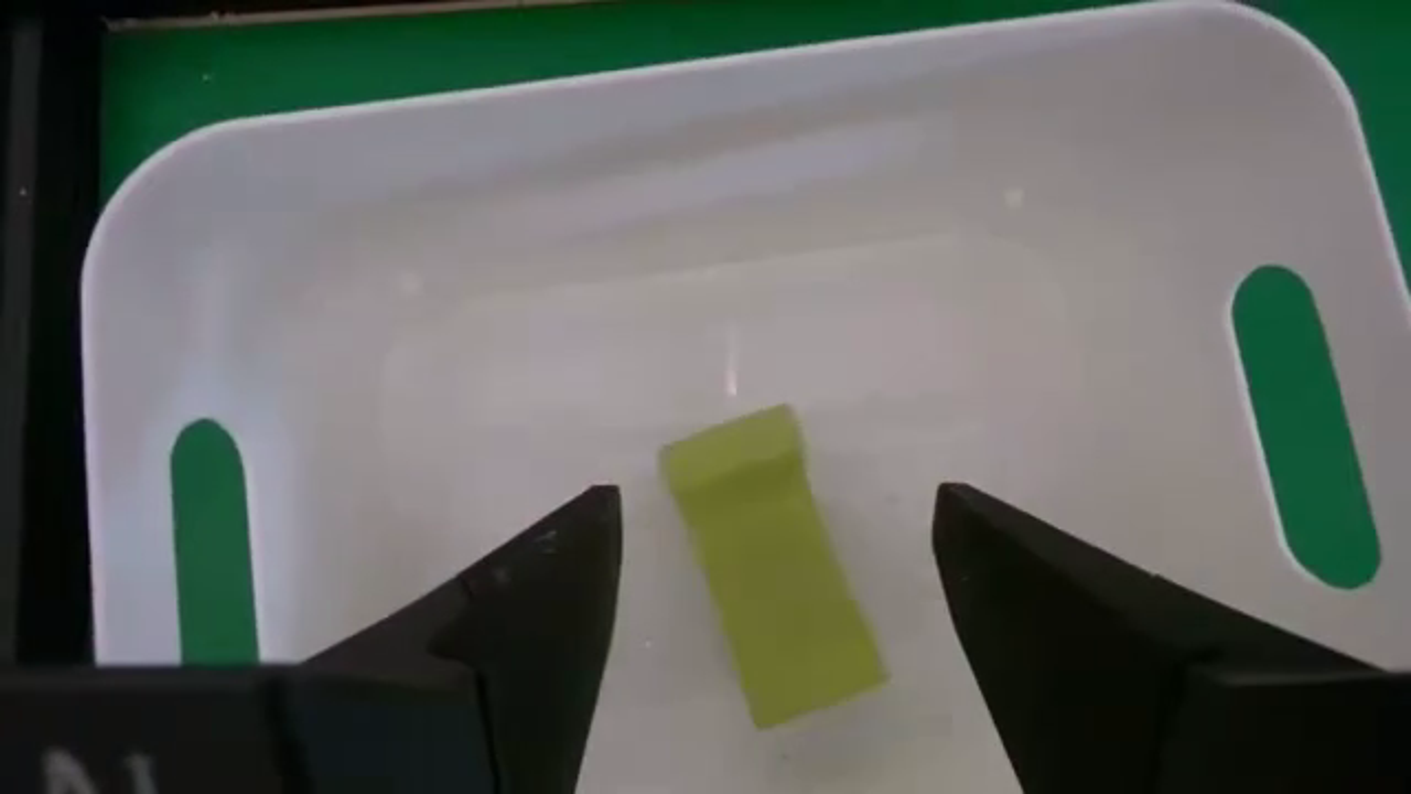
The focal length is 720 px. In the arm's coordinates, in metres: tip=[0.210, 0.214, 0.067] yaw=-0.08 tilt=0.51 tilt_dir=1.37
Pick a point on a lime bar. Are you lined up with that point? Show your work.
Lime bar: at (768, 578)
Spot straight below the gripper: (742, 524)
Error right in the picture ≈ 0.006 m
Error up in the picture ≈ -0.012 m
Picture right, in the arm's axes = (cos(yaw), sin(yaw)) = (cos(-0.08), sin(-0.08)) = (0.997, -0.080)
Picture up, in the arm's axes = (-sin(yaw), cos(yaw)) = (0.080, 0.997)
Move = error right * picture right + error up * picture up = 0.006 * (0.997, -0.080) + (-0.012) * (0.080, 0.997) = (0.005, -0.012) m
Goal = tip + move = (0.210, 0.214) + (0.005, -0.012) = (0.215, 0.202) m
Distance to move = sqrt(0.005^2 + (-0.012)^2) = 0.013 m
Lined up (within 0.02 m)? 0.013 < 0.02, so yes
